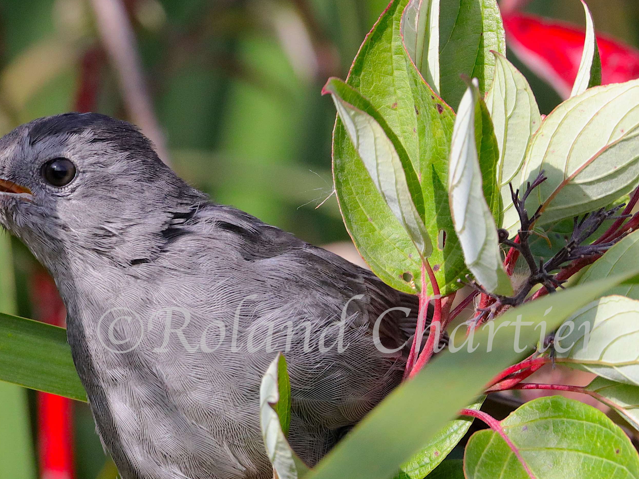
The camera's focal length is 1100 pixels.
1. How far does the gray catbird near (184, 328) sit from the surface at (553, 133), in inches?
2.8 inches.
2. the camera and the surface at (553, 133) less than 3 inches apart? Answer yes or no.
No.
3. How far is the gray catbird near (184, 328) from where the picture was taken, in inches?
7.0 inches.
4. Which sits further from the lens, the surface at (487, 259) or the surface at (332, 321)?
The surface at (332, 321).
